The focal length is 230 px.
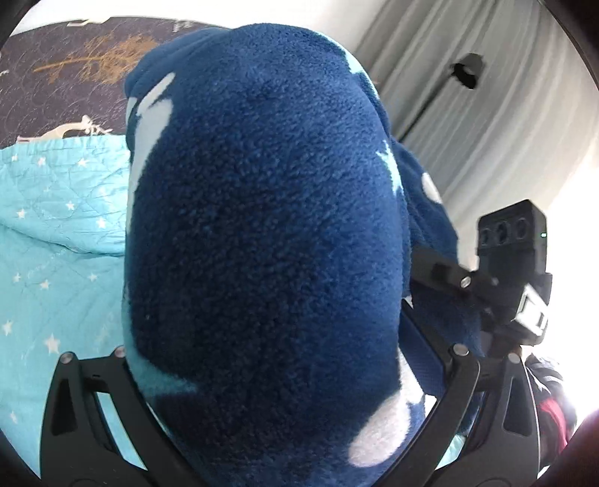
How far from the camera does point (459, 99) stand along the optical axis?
634 mm

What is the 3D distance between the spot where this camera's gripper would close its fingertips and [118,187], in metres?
0.45

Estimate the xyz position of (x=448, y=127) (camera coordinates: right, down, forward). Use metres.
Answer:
(0.643, -0.445, 0.701)

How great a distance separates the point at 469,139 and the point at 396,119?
353mm

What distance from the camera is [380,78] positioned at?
0.86 m

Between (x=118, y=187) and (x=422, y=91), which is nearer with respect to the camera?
(x=118, y=187)

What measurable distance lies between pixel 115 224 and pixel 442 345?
0.50 meters

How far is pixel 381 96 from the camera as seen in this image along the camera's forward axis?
0.89 meters

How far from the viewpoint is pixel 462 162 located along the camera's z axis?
696mm

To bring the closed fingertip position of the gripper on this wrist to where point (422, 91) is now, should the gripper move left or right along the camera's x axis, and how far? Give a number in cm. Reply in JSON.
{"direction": "right", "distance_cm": 57.5}

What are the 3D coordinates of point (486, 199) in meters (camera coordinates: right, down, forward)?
(0.763, -0.142, 0.651)

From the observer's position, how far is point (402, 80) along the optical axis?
79.0 centimetres

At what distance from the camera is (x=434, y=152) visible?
77.1 cm

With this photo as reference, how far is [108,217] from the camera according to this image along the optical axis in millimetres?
345

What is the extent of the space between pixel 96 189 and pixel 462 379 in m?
0.55

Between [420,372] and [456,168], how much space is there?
3.100 ft

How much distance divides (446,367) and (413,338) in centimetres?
2.3

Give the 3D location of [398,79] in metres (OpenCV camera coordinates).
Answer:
(0.495, -0.728, 0.801)

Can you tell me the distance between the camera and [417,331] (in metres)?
0.08

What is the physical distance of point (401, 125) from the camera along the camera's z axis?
0.87 metres

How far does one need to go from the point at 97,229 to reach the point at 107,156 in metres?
0.17
